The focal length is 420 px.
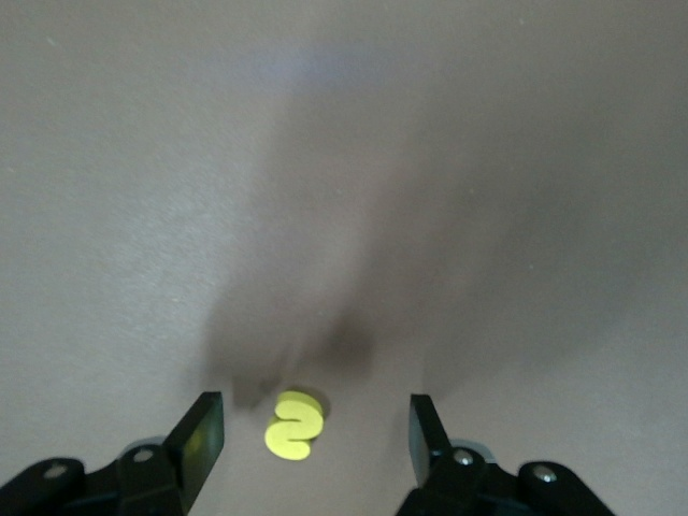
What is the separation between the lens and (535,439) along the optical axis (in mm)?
172

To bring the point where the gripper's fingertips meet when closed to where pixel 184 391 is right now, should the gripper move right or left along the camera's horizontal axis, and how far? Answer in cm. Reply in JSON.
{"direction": "left", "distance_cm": 5.3}

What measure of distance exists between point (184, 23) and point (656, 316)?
8.32 inches

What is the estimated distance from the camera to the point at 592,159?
0.512ft

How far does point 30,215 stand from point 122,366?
0.215 feet

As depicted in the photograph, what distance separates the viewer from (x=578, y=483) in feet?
0.33

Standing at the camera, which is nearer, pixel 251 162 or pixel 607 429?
pixel 251 162

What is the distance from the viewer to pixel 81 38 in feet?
0.47

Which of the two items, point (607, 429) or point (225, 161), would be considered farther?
point (607, 429)

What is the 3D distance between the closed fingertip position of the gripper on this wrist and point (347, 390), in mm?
14

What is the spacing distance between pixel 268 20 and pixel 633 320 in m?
0.18

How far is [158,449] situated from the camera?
0.11 metres

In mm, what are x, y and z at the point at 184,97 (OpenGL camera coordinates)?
(-58, 58, -148)

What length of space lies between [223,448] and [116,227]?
9.7 cm

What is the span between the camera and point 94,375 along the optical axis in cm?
16.2

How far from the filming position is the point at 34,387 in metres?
0.16

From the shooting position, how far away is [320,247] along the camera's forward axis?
15.7cm

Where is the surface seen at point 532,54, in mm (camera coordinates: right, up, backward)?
(67, 75, -149)

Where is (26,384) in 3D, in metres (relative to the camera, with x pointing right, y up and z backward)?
(-0.125, -0.049, -0.161)

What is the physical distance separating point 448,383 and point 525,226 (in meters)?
0.07

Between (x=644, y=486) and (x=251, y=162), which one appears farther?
(x=644, y=486)

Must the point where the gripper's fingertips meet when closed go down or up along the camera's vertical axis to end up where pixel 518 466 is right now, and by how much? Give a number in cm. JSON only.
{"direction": "down", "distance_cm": 2.7}

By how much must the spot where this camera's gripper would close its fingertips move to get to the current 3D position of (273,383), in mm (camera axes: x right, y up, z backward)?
(-18, 11, -1)

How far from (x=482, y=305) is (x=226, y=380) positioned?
0.10 meters

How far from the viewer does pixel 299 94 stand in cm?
14.9
